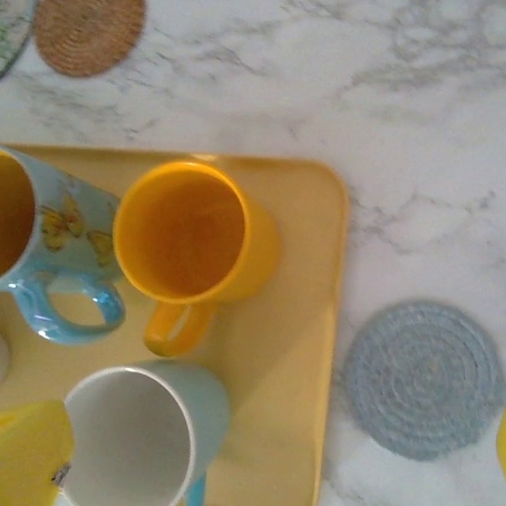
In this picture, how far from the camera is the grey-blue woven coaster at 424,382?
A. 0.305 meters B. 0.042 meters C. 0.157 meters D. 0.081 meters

A. 0.305 meters

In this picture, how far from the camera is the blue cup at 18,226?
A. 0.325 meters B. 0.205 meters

A. 0.325 meters

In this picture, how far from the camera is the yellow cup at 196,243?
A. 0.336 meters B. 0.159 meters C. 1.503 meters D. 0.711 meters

A. 0.336 meters

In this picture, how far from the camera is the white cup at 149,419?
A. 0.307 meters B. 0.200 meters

A. 0.307 meters

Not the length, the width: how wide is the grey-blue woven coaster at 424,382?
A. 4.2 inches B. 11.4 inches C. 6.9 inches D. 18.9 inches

A. 4.2 inches

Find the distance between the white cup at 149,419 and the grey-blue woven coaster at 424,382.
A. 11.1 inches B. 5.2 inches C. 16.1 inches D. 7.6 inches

D. 7.6 inches

